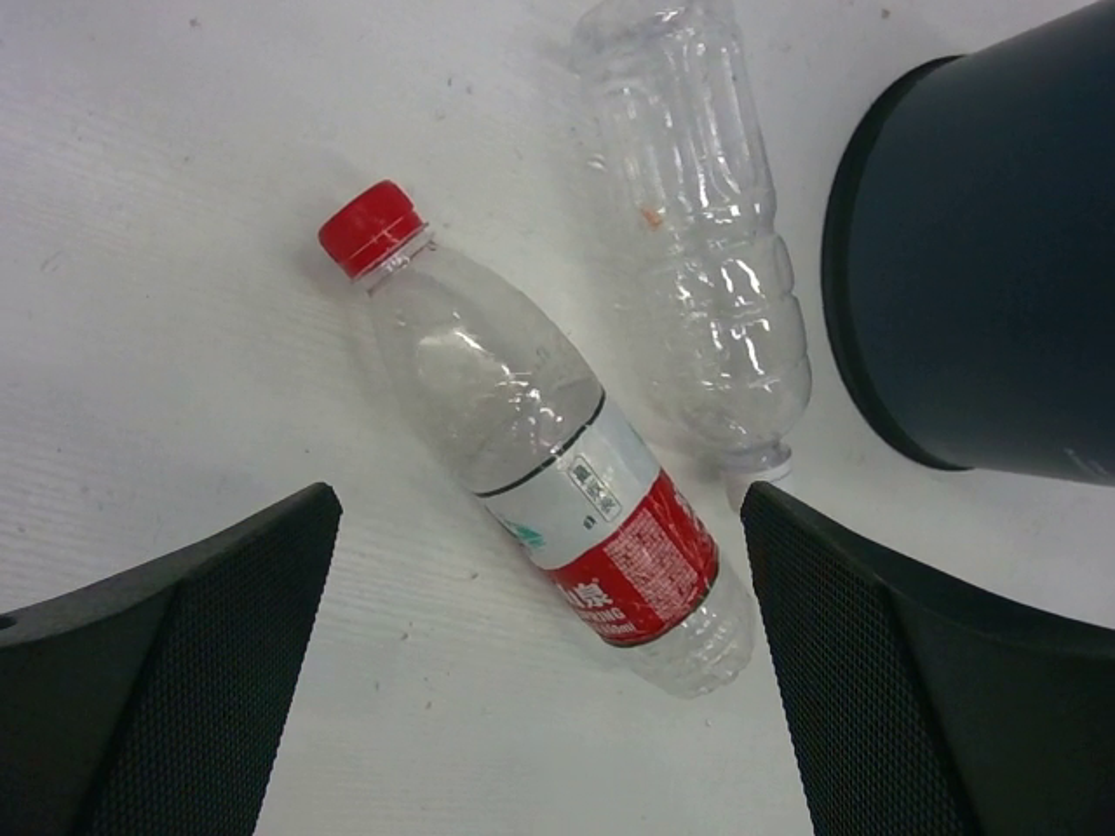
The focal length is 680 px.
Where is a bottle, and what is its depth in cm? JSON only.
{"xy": [500, 396], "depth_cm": 22.3}
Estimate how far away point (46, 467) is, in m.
0.217
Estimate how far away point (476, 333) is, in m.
0.225
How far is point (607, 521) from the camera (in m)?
0.234
